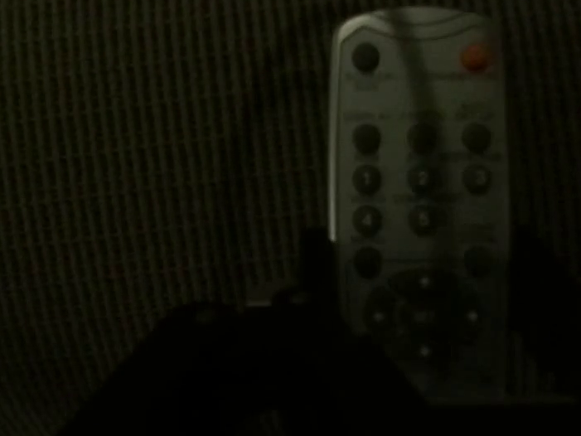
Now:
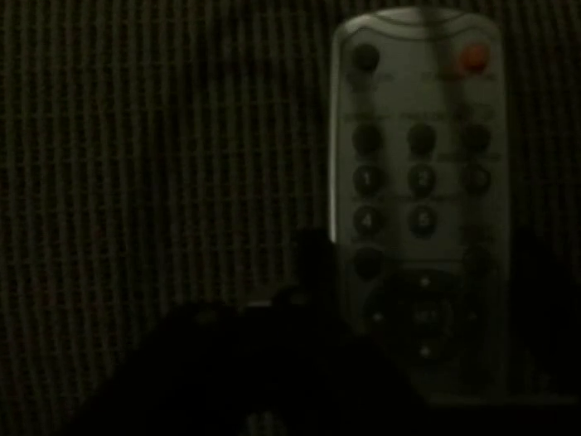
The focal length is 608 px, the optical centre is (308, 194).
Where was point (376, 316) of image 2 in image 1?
moved
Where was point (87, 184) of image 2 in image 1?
[121, 170]
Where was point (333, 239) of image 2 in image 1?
on the gripper
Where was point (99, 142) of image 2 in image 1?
[128, 133]
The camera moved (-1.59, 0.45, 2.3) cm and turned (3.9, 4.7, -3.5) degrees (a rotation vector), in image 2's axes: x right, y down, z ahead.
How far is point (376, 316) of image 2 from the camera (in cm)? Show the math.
In image 1: it moved, so can't triangulate
Depth by eye ≈ 15.4 cm
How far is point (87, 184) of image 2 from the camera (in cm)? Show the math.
In image 1: (121, 170)
Lens distortion: small
Without the rotation = (121, 170) rotated by (-3.9, -4.7, 3.5) degrees = (66, 198)
Disparity in x = 66 − 87 = -21 px
Pixels from centre = 66 − 308 = -242 px
Depth = (focal length × move right − pixels from centre × move ahead) / disparity = (608 × (-1.59) − (-242) × 2.3) / (-21) = (-966.72 − (-556.6)) / (-21) = -410.12 / (-21) = 19.5 cm
